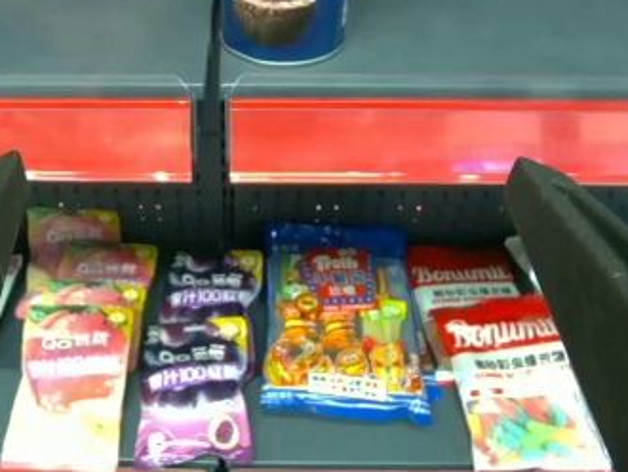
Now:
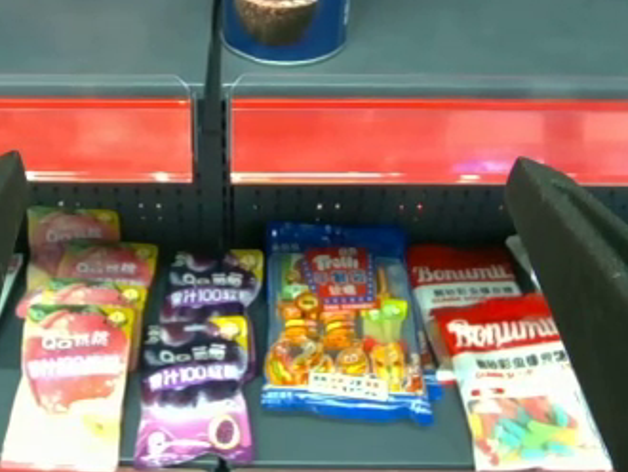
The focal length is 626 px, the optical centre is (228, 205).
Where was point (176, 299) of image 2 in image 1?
[175, 300]
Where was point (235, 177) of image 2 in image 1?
[234, 177]
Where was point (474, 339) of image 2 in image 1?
[473, 340]
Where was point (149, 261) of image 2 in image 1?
[149, 262]
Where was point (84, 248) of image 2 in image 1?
[84, 249]
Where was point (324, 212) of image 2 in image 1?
[323, 213]
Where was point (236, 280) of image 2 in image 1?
[236, 281]
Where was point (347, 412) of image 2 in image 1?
[346, 412]
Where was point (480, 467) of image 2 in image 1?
[479, 467]
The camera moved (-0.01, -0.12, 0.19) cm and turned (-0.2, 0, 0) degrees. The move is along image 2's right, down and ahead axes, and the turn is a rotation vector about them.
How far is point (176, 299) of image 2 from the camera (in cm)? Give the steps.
Same point in image 1: (175, 300)
Lens distortion: small
Without the rotation = (175, 300) rotated by (0.2, 0, 0) degrees = (175, 298)
Shift in x = 175 - 176 = -1 px, too small to triangulate
Depth by eye ≈ 68.9 cm
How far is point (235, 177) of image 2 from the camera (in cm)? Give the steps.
Same point in image 1: (234, 177)
Lens distortion: small
Without the rotation = (234, 177) rotated by (0.2, 0, 0) degrees = (234, 175)
Shift in y = 175 - 177 = -2 px, too small to triangulate
Depth by eye ≈ 30.4 cm
